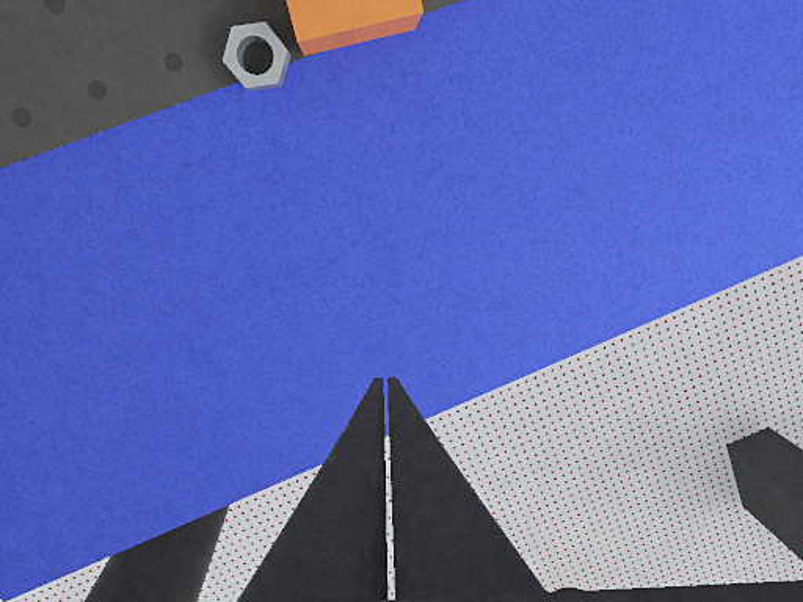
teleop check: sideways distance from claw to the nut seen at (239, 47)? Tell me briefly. Looks like 0.064 m to the left.
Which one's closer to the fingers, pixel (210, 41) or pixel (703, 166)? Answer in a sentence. Go with pixel (210, 41).
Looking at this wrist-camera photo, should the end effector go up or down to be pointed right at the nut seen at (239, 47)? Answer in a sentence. It has to go up to point at the nut seen at (239, 47).
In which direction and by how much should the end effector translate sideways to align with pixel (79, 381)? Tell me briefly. Just about 0.166 m to the left.
